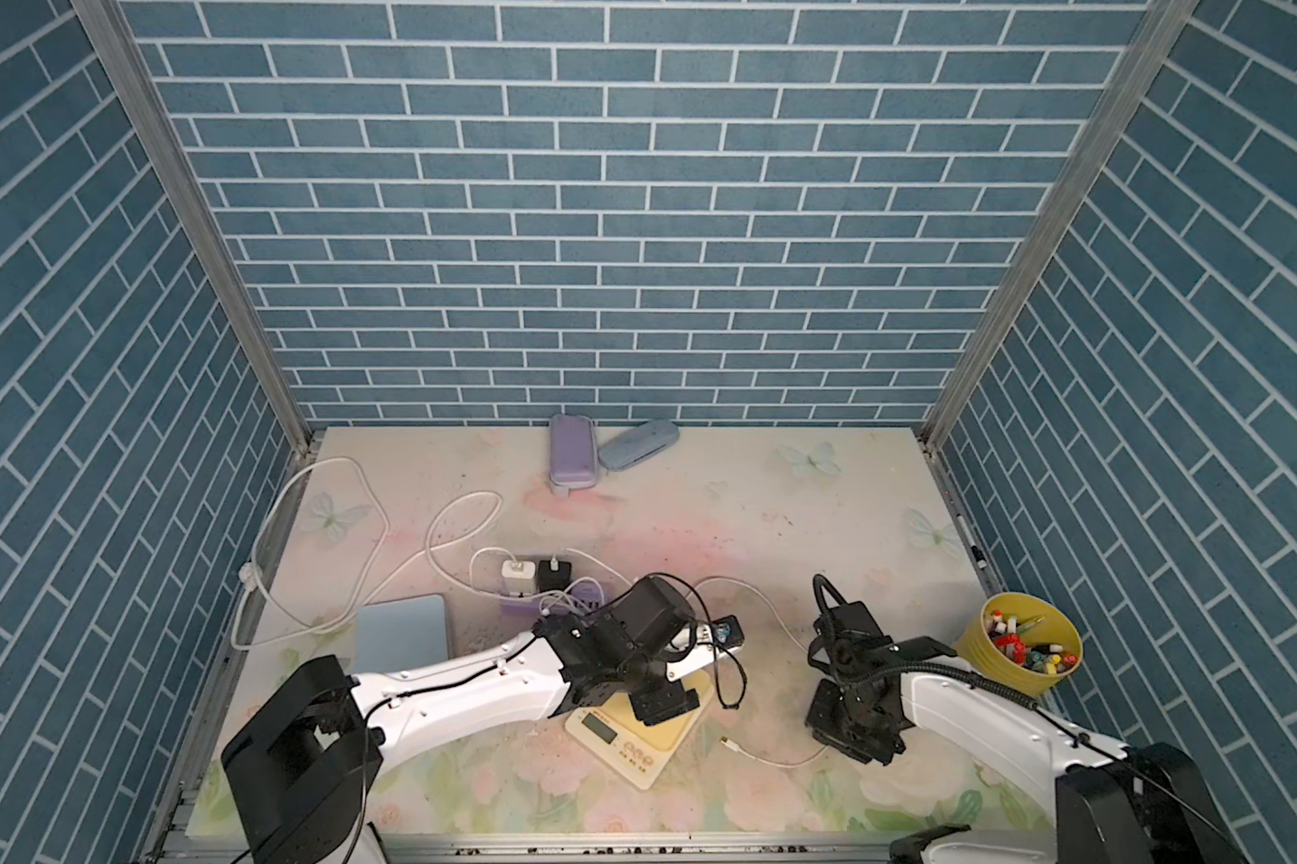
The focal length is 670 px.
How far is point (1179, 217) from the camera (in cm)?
75.4
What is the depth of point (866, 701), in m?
0.669
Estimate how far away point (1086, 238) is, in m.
0.902
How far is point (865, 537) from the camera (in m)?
1.093
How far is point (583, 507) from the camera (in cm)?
112.7
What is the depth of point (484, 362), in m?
1.143
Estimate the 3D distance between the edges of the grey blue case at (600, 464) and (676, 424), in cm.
16.4
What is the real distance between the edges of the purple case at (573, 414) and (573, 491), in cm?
16.7
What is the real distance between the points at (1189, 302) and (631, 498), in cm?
75.8
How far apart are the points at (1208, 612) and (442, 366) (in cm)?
108.2
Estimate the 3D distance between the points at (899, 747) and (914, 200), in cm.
73.1
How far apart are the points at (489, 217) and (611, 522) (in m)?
0.503
